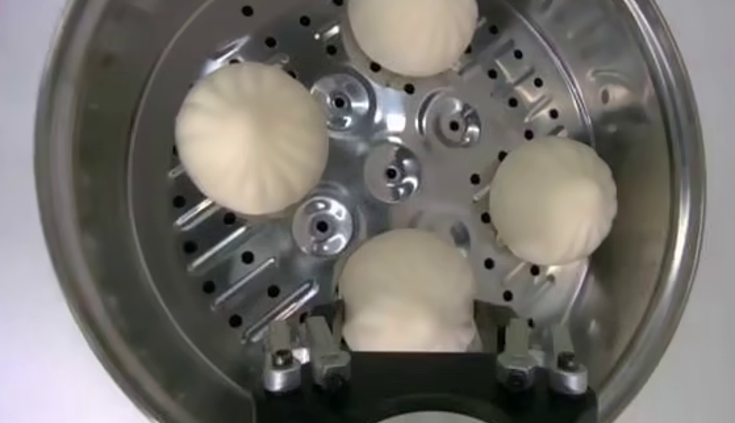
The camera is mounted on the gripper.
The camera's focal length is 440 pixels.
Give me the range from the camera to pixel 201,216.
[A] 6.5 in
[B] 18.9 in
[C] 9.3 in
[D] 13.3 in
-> C
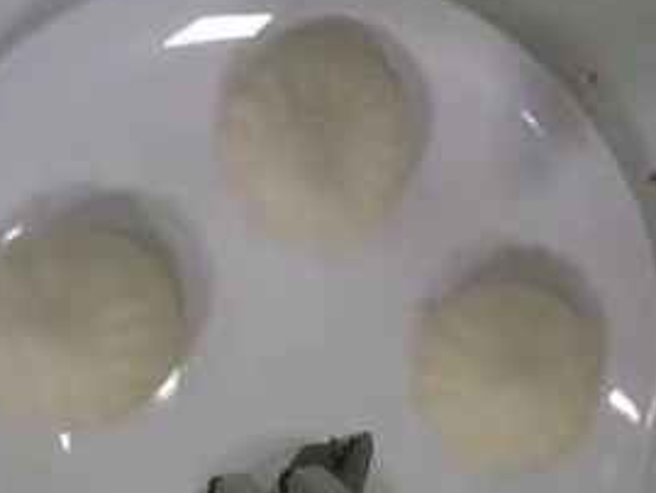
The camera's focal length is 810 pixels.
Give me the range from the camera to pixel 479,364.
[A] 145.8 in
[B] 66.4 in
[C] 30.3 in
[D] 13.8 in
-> D
